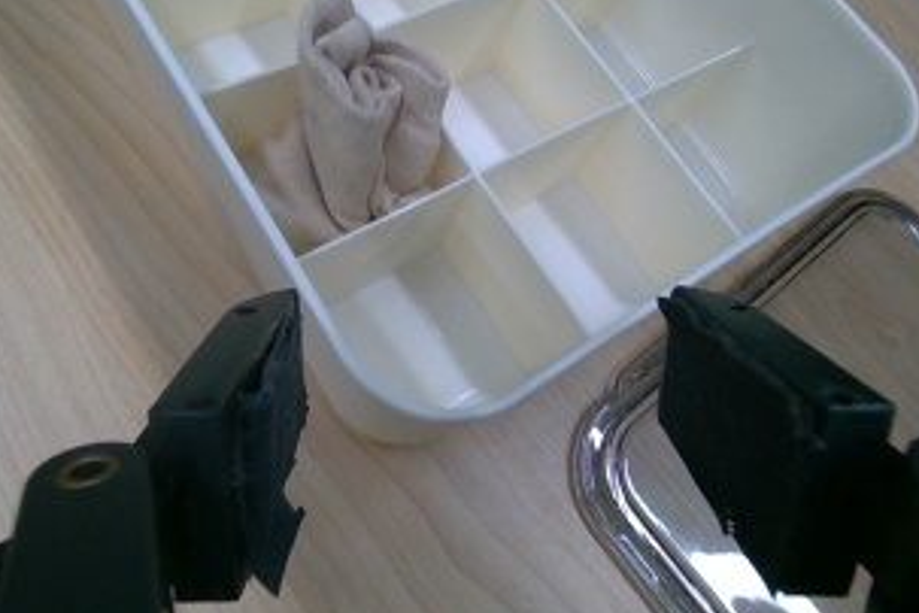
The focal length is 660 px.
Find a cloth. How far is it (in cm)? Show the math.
Location: (350, 159)
Edge pixels: (300, 109), (437, 149)
Size in the image = √((437 - 300)² + (149 - 109)²) = 143 px
Actual size ≈ 4.4 cm
Depth = focal length × actual size / size in the image = 660 × 4.4 / 143 = 20.3 cm
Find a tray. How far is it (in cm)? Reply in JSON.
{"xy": [868, 286], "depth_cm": 26.4}
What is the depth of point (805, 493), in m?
0.07
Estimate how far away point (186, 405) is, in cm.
6.9
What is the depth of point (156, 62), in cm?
16.9
